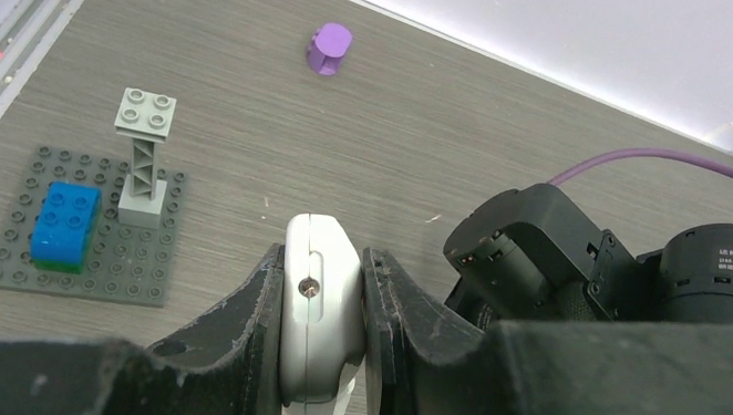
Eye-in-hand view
What's the depth of the spot at (437, 313) in this frame?
a: 9.4 centimetres
b: 20.3 centimetres
c: 43.9 centimetres
a
depth of the spot at (509, 281)
a: 25.2 centimetres
b: 11.8 centimetres
a
What's the camera depth reading for the spot at (99, 80)?
a: 12.3 centimetres
b: 45.7 centimetres
c: 6.4 centimetres
d: 23.7 centimetres
b
Give me the depth of the spot at (396, 249).
a: 102.8 centimetres
b: 49.7 centimetres
b
Of the two, the spot at (529, 7) and the spot at (691, 109), which is closest to the camera?
a: the spot at (691, 109)
b: the spot at (529, 7)
b
